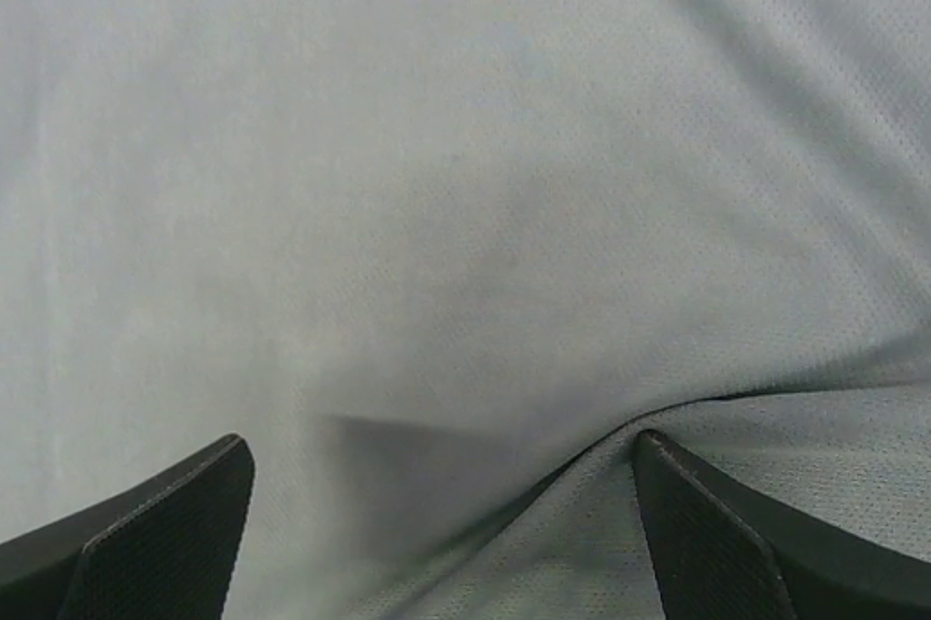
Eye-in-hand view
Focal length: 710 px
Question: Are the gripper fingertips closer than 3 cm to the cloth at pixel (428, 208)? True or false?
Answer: false

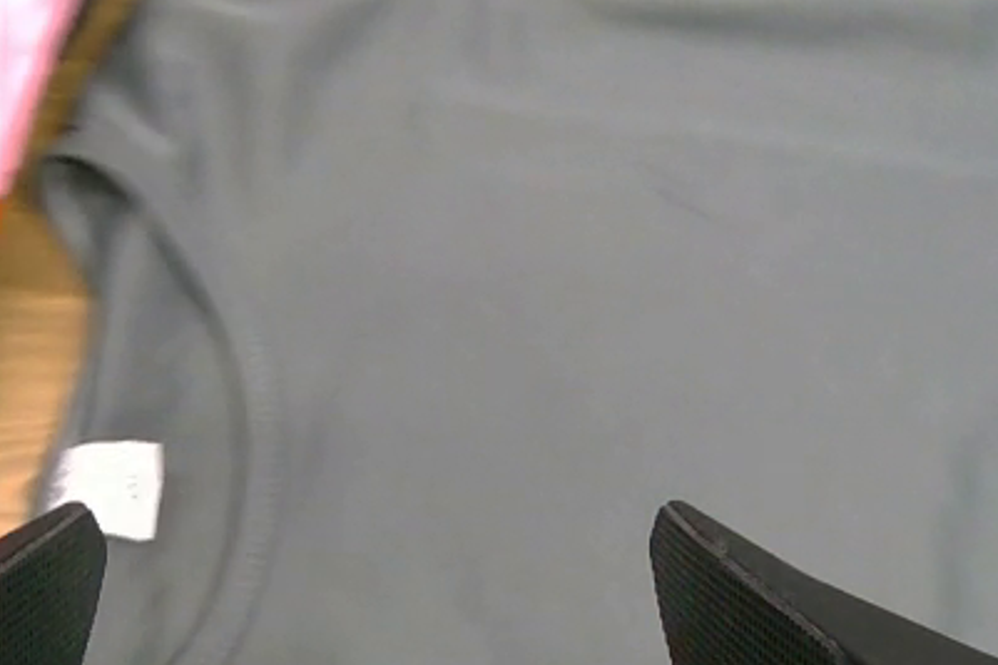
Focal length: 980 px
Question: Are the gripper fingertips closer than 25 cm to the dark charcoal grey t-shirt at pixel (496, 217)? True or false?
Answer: true

